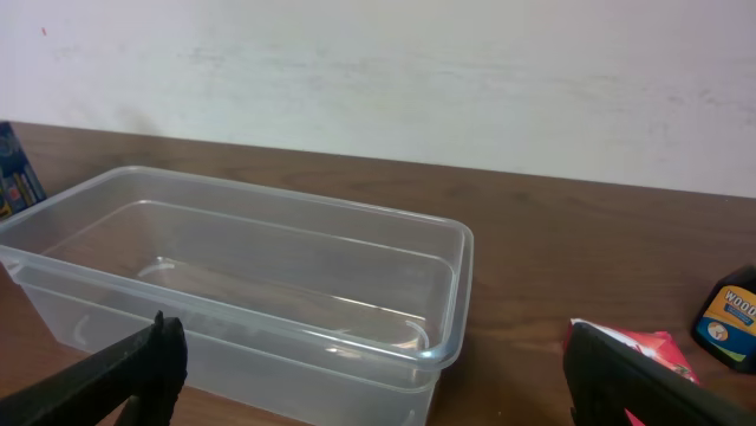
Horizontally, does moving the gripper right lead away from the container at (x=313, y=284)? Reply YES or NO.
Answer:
YES
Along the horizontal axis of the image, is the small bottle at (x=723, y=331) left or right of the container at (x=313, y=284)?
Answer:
right
